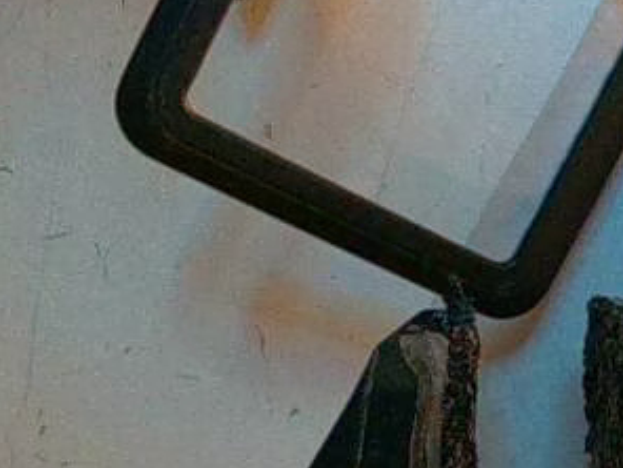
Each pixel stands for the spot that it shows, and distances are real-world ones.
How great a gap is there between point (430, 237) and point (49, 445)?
94mm

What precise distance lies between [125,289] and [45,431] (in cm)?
3.5

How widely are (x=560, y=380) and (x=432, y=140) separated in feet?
0.153

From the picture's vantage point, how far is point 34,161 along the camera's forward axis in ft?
0.574

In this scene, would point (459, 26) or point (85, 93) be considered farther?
point (85, 93)

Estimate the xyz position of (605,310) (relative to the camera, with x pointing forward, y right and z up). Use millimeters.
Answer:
(97, 35, -9)

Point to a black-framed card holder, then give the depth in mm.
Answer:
(346, 209), 137 mm

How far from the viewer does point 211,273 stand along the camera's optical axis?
162 millimetres

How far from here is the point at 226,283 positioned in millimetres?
161

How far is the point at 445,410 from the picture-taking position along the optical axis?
0.275 feet

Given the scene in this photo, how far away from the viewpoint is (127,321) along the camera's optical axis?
0.171 meters

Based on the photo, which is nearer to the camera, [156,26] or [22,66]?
[156,26]

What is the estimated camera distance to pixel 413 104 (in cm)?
14.2

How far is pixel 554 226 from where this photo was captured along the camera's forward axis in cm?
12.0

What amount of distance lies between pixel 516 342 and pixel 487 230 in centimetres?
2.1

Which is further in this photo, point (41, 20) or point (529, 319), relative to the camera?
point (41, 20)

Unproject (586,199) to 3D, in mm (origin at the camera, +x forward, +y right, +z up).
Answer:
(118, 39, 5)

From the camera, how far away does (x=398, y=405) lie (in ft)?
0.272
